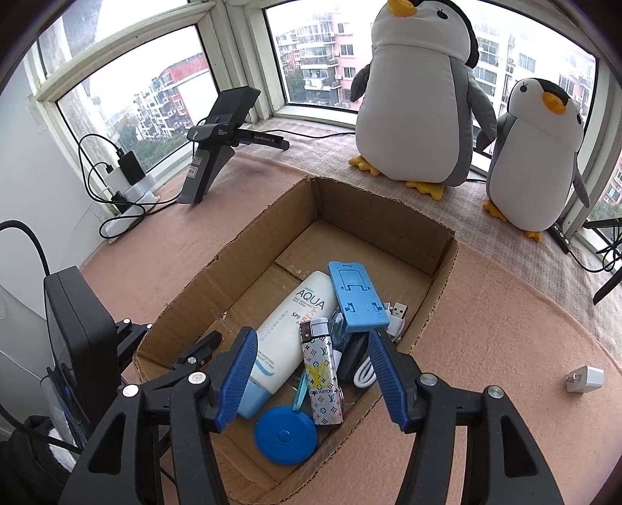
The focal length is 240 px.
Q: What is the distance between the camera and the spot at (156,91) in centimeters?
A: 33.6 centimeters
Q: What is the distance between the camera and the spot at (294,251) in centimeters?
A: 26.0 centimeters
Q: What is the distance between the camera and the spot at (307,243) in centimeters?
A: 26.4 centimeters
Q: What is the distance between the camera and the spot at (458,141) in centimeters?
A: 22.4 centimeters
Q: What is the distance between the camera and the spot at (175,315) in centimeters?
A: 18.6 centimeters
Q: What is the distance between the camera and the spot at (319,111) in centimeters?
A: 45.6 centimeters
